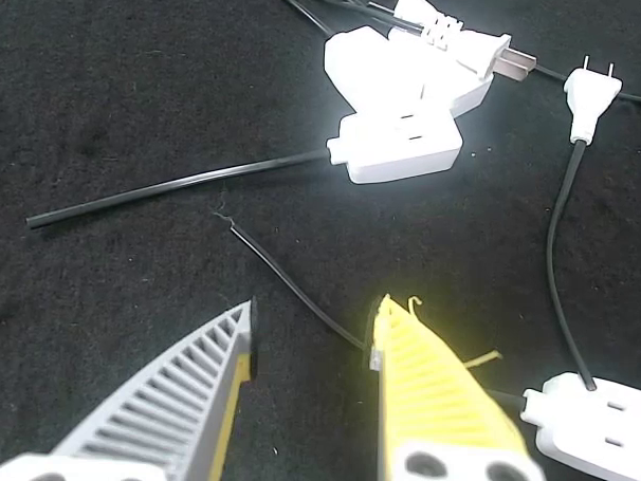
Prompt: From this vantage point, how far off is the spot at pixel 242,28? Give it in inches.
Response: 10

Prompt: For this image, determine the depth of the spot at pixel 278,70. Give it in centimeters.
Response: 25

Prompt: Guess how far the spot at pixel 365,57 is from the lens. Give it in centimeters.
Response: 23

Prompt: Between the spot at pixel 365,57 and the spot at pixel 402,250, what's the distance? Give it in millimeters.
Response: 96

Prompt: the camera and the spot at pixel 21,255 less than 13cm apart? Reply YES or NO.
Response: NO

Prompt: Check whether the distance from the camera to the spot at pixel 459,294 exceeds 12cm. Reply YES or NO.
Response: YES

